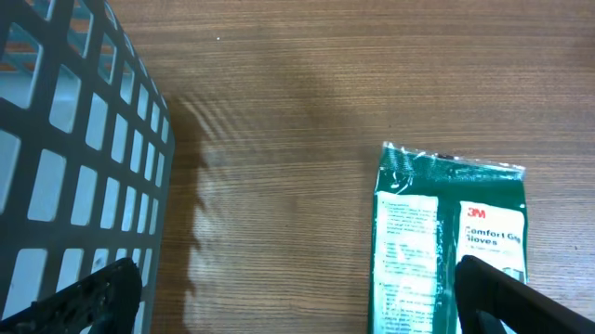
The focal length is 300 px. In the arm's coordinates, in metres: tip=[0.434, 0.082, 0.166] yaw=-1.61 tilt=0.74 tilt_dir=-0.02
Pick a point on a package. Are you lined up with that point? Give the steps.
Package: pixel (449, 214)
Spot straight below the gripper: (301, 263)
Gap right in the image ≈ 0.128 m
Gap up in the image ≈ 0.041 m
Image right, in the arm's axes = (cos(yaw), sin(yaw)) = (cos(-1.61), sin(-1.61)) = (-0.039, -0.999)
Image up, in the arm's axes = (-sin(yaw), cos(yaw)) = (0.999, -0.039)
Move = gap right × image right + gap up × image up = 0.128 × (-0.039, -0.999) + 0.041 × (0.999, -0.039) = (0.036, -0.129) m
Target = tip + move = (0.434, 0.082) + (0.036, -0.129) = (0.470, -0.047) m
Distance to move = √(0.036² + (-0.129)²) = 0.134 m
Lined up (within 0.02 m)? 0.134 ≥ 0.02, so no
